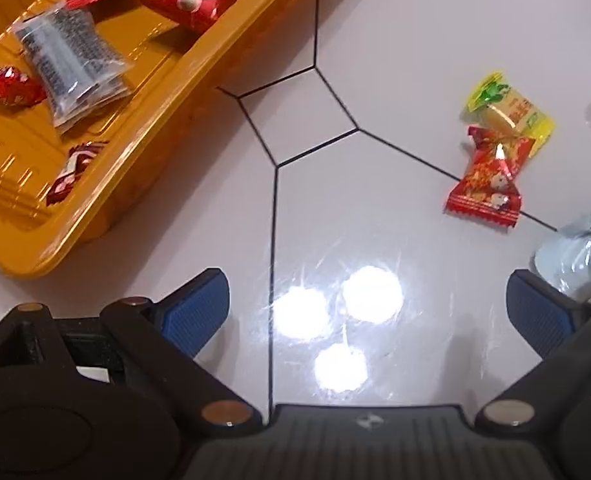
depth reading for the point at [464, 113]:
0.233 m
depth reading for the point at [177, 170]:
0.223 m
depth reading for the point at [324, 300]:
0.201 m
depth reading for the point at [402, 391]:
0.187 m
depth reading for the point at [162, 241]:
0.211 m
depth reading for the point at [380, 36]:
0.252 m
